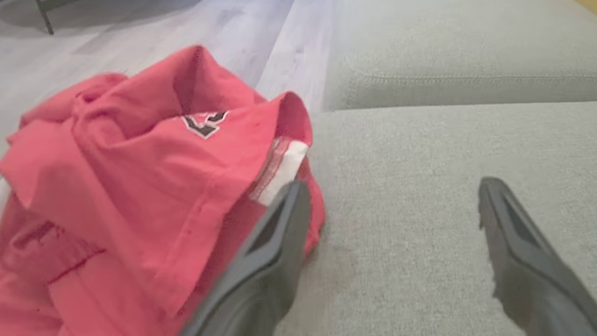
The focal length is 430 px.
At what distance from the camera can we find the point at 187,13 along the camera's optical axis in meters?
1.943

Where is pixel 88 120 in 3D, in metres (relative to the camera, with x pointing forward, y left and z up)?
(0.250, 0.108, 0.026)

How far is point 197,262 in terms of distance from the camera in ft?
0.783

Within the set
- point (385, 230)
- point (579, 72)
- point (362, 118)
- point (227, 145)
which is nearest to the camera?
point (227, 145)

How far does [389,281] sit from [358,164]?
125 mm

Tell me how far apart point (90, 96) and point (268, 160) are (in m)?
0.124

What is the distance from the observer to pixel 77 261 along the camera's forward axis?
0.902 ft

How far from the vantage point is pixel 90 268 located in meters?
0.271

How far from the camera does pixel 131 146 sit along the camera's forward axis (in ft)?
0.789

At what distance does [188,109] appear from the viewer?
1.034ft

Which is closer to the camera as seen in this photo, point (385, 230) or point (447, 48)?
point (385, 230)

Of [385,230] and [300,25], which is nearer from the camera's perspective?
[385,230]

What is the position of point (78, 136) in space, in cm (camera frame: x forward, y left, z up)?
(24.5, 11.1, 1.7)

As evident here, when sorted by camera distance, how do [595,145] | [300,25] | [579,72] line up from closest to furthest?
[595,145]
[579,72]
[300,25]

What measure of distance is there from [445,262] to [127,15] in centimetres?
203.5

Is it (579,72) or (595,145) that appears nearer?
(595,145)

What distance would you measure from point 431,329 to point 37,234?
0.741 ft

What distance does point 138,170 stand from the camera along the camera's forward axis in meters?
0.241

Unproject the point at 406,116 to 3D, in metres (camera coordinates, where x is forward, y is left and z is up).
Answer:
(0.436, -0.110, 0.053)

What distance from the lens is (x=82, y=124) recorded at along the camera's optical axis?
247 mm

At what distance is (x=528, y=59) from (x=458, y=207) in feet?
1.321

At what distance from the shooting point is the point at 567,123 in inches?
15.37

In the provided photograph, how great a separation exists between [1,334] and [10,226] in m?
0.057
